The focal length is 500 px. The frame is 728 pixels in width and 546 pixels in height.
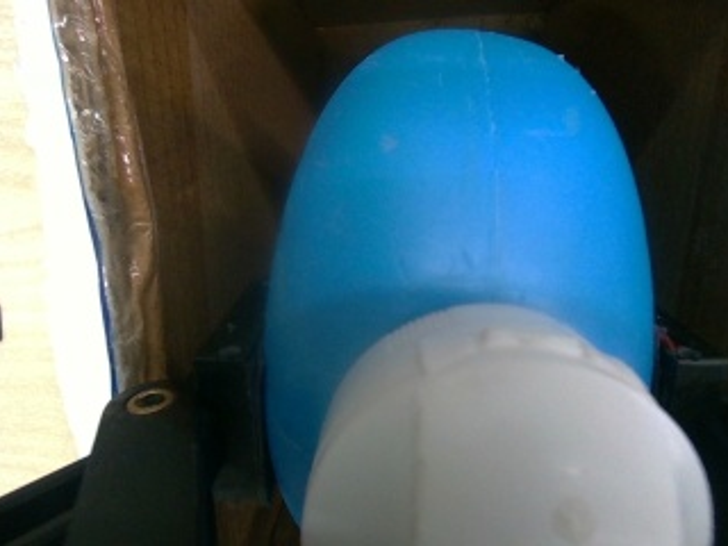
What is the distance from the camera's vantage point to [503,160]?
6.7cm

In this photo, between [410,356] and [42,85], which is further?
[42,85]

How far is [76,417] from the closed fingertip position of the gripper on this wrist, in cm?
24.6

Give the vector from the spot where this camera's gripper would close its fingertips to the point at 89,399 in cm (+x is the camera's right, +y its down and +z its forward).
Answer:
(-16.0, 5.9, 15.5)

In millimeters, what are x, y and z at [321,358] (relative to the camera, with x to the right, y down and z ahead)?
(-6, 12, 72)

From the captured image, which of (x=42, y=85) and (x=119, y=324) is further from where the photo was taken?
(x=42, y=85)

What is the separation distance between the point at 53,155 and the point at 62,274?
59 millimetres

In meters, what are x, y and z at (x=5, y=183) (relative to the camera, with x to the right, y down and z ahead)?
(-0.170, -0.043, 0.242)

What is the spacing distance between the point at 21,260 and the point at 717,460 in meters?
0.291

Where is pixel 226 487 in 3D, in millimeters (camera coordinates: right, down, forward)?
(-21, 33, 77)

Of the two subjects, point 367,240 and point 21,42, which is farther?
point 21,42

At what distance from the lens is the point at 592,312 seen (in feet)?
0.227

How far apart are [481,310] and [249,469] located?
4.3 cm

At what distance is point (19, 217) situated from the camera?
247 millimetres

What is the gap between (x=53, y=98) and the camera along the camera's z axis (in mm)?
223

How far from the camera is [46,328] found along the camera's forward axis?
264 mm

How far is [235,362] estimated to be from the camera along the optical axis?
74 mm

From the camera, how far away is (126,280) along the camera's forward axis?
0.072 m

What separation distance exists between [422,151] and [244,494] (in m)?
0.058

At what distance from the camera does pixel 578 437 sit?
4.8 centimetres

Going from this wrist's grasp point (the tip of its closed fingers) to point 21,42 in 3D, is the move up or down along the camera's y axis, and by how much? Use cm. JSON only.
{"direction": "up", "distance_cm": 10.7}

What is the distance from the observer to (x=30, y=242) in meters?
0.250

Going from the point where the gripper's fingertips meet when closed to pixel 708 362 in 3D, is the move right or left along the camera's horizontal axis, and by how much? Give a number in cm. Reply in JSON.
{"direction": "right", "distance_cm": 3.7}

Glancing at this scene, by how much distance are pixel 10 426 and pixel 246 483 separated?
0.924ft

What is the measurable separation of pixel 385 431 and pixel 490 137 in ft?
0.137
